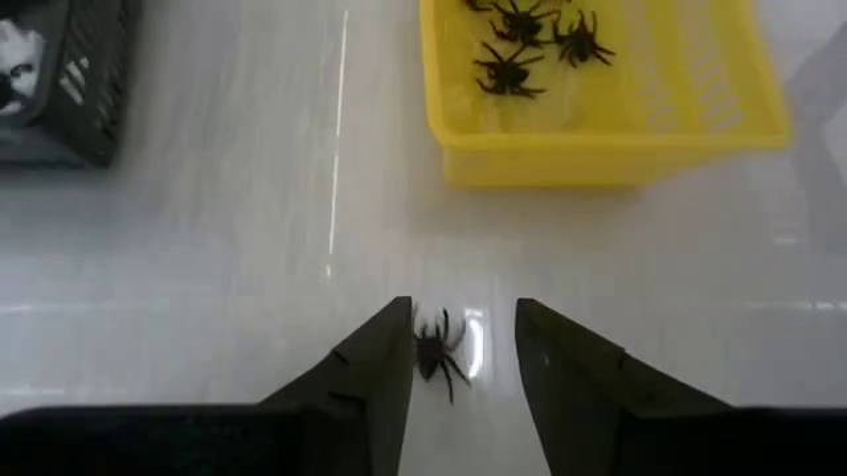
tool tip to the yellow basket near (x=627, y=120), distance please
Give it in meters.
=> 0.134
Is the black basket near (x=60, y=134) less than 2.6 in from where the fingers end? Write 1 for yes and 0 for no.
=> 0
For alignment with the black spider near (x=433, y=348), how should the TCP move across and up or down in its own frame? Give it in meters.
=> left 0.008 / down 0.034
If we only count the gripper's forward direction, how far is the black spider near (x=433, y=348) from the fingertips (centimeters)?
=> 3.7
